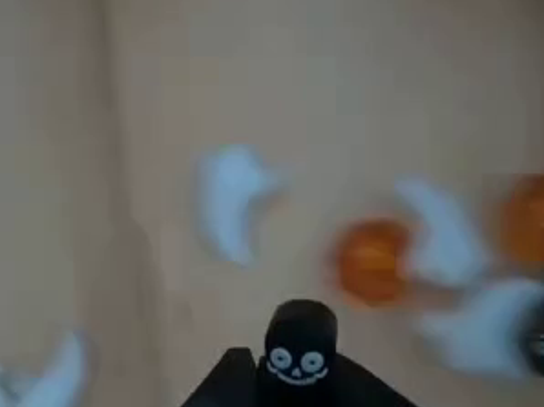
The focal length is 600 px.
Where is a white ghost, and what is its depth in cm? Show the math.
Position in the image: (448, 256)
Edge pixels: (440, 191), (449, 287)
Span in pixels = √((449 - 440)² + (287 - 191)²) = 96 px
Physical span ≈ 2.6 cm
Depth = focal length · physical span / span in pixels = 600 · 2.6 / 96 = 16.2 cm
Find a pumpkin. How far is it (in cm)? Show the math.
Position in the image: (375, 240)
Edge pixels: (372, 219), (372, 305)
Span in pixels = 305 - 219 = 86 px
Physical span ≈ 2.3 cm
Depth = focal length · physical span / span in pixels = 600 · 2.3 / 86 = 16.0 cm
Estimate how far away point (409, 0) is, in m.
0.161
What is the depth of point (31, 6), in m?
0.183
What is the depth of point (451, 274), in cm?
15.1
